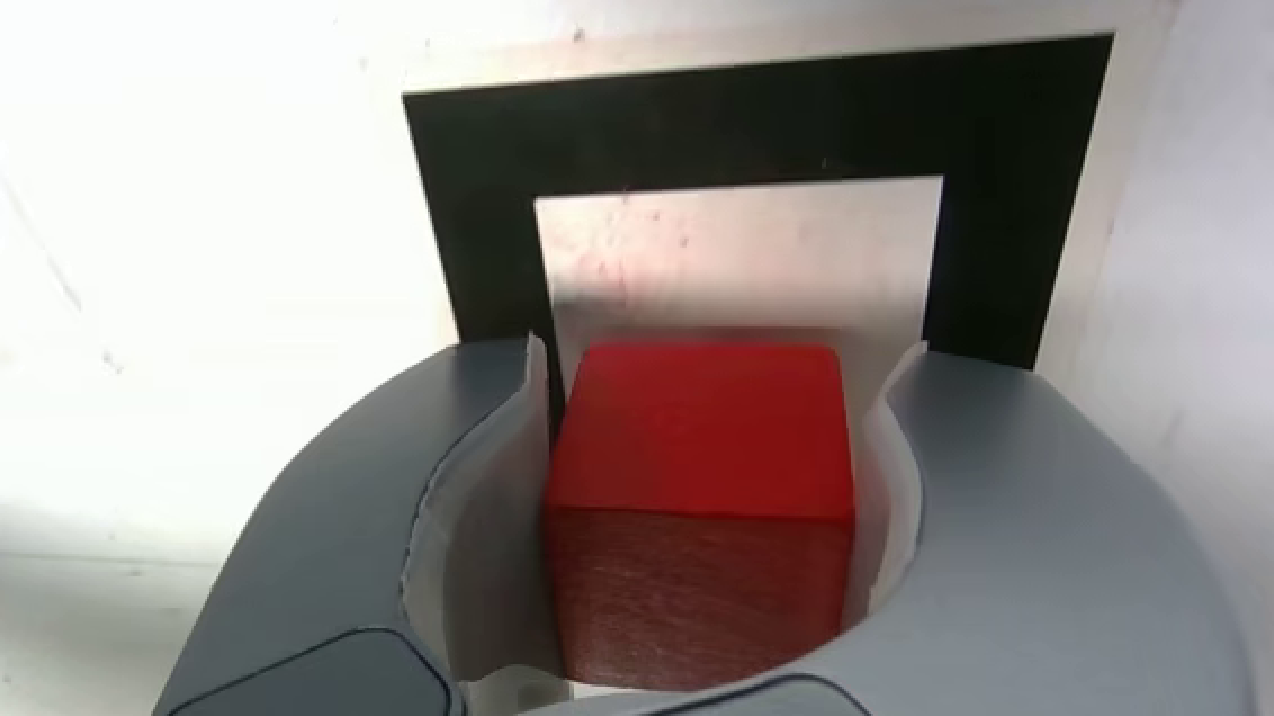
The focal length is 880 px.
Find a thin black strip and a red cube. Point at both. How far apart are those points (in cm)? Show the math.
Thin black strip: pixel (991, 118), depth ~ 12.1 cm
Red cube: pixel (701, 478), depth ~ 11.6 cm
Gap across the image ~ 6.5 cm
Depth gap = 12.1 - 11.6 = 0.5 cm
Straight-line distance = sqrt(gap across the image**2 + depth gap**2) = sqrt(6.5**2 + 0.5**2) = 6.5 cm
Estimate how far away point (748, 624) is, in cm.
12.0
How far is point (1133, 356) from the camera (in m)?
0.14
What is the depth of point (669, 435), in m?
0.12
